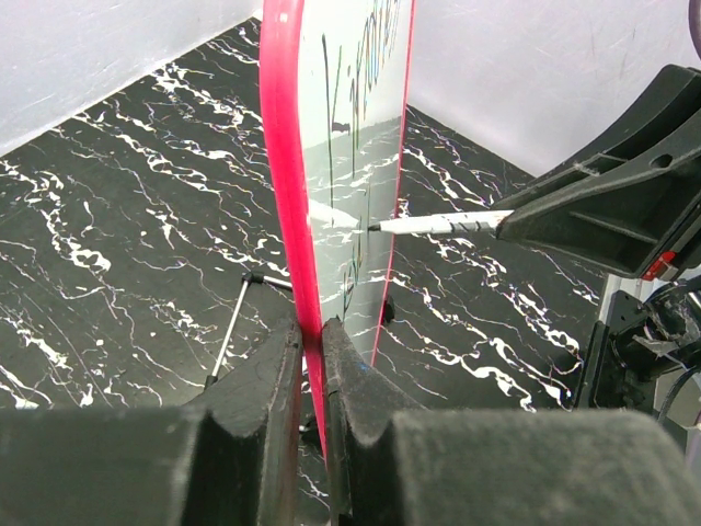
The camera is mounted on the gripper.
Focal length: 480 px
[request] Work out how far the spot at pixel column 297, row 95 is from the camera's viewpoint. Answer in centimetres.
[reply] 8.1 centimetres, roughly.
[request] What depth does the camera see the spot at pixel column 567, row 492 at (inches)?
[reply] Close to 1.2 inches.
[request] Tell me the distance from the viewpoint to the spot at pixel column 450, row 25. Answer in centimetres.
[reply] 72.4 centimetres from the camera.
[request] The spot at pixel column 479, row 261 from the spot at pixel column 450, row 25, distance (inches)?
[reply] I'd say 14.4 inches.
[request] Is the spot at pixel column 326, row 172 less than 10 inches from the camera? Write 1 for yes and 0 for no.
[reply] 1
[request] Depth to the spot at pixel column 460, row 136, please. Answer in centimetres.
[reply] About 78.2 centimetres.
